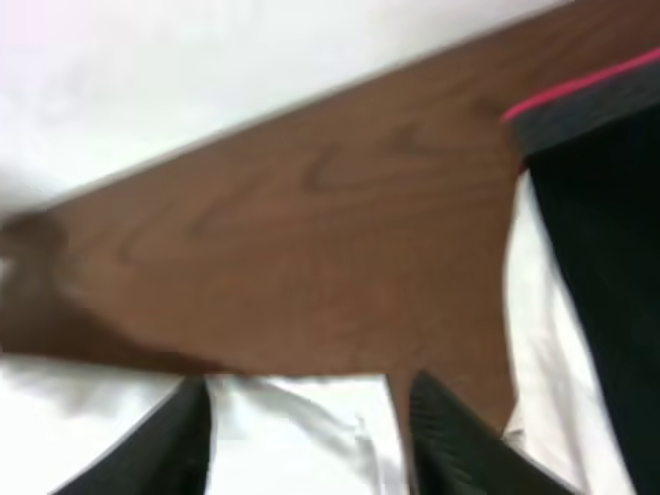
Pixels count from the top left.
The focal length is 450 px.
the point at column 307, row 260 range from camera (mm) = 411
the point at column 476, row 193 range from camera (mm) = 369
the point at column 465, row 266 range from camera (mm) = 357
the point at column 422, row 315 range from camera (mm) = 358
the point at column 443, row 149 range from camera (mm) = 390
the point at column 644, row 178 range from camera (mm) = 289
